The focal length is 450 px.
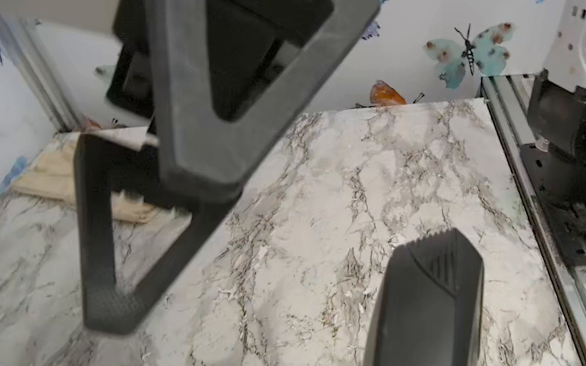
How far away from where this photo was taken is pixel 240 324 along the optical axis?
0.470 metres

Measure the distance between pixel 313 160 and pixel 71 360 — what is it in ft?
1.115

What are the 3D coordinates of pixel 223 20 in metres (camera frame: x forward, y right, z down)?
(0.115, -0.015, -0.037)

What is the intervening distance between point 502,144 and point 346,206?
0.811 ft

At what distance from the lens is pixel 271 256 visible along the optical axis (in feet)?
1.738

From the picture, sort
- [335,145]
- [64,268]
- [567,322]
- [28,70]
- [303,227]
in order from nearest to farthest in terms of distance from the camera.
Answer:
[567,322], [303,227], [64,268], [335,145], [28,70]

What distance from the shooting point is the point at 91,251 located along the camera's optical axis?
181 millimetres

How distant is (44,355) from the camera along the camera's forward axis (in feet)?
1.650

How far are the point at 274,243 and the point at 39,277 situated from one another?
262mm

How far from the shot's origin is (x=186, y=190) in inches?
3.73

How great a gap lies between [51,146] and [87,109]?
0.273 ft

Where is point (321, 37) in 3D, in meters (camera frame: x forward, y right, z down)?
(0.112, 0.008, -0.034)

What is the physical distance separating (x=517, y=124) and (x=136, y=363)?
543 millimetres

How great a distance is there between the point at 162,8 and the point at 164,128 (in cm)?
2.3

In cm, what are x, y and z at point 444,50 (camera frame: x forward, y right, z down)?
(71.6, 25.8, -21.1)

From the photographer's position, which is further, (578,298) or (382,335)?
(578,298)

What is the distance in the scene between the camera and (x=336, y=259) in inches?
19.74

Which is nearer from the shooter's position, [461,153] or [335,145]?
[461,153]

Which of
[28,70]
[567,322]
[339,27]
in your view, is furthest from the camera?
[28,70]

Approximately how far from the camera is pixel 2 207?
71.9 centimetres

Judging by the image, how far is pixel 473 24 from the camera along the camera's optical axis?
2.224ft

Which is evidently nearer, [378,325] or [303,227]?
[378,325]

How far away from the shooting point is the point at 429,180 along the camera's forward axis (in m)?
0.564
